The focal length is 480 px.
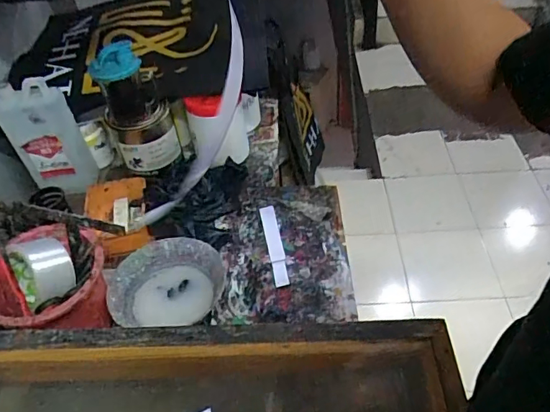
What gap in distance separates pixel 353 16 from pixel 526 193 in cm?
122.0

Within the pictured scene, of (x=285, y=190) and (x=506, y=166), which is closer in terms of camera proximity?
(x=285, y=190)

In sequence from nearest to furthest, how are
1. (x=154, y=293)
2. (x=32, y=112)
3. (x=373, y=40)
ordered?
(x=154, y=293), (x=32, y=112), (x=373, y=40)

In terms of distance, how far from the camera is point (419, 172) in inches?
79.59

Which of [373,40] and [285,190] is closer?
[285,190]

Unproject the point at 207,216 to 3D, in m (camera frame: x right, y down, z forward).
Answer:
(-0.112, 0.018, 0.800)

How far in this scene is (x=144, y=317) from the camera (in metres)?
0.649

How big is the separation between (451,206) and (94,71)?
150.1cm

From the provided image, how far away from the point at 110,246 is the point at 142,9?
0.539 meters

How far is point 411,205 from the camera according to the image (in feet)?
6.289

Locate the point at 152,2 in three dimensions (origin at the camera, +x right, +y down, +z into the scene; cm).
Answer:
(-25.7, -42.8, 102.5)

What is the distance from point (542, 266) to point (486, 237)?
21.2cm

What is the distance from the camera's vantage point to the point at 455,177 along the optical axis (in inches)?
76.20

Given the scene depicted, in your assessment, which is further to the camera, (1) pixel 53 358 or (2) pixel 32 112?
(2) pixel 32 112

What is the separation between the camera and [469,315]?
5.101 ft

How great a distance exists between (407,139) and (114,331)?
1842 millimetres

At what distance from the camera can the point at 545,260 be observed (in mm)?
1673

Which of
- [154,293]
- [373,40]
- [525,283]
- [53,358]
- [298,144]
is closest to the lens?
[53,358]

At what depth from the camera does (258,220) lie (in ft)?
2.631

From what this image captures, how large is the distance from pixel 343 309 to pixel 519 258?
4.270 ft

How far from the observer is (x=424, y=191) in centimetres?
193.9

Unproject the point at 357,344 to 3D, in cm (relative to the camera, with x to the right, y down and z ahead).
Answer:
(8.3, 13.9, 48.0)

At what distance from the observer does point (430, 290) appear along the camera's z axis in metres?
1.815
